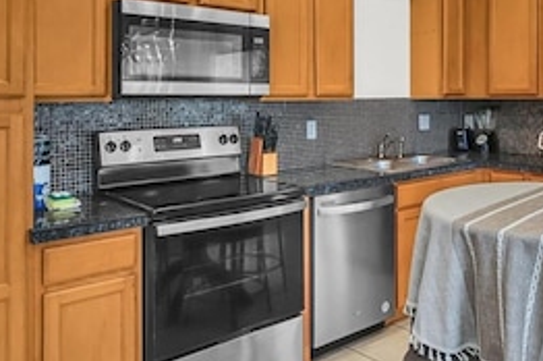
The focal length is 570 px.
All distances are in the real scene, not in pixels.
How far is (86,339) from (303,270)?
1.03 meters

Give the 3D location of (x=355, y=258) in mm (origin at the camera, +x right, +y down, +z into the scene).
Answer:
(483, 413, 3214)

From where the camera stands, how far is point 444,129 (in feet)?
14.9

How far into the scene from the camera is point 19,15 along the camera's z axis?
2132 millimetres

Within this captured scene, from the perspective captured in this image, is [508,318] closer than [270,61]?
Yes

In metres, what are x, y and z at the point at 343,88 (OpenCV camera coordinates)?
(0.46, -0.58, 3.50)

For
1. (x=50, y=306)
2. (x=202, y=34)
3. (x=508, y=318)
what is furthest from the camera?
(x=202, y=34)

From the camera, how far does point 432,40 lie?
4.01 m

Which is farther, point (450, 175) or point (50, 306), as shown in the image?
point (450, 175)

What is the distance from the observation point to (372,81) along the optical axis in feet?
12.6

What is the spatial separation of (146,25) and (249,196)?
2.99 ft

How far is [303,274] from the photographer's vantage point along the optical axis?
9.80 feet

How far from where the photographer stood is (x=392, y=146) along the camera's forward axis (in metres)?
4.15

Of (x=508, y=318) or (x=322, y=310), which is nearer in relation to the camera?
(x=508, y=318)

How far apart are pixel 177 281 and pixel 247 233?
0.37 m

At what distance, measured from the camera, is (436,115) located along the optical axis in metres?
4.46

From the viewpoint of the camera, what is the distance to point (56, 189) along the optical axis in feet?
9.40

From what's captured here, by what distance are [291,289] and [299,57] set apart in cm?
129

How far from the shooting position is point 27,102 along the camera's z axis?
220 cm

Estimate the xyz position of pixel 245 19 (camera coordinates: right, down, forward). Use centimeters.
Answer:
(-12, -85, 297)

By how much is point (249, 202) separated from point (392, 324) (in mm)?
1483

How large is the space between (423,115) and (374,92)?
0.74 metres

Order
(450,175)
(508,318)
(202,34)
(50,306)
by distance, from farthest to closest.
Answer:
(450,175)
(202,34)
(50,306)
(508,318)
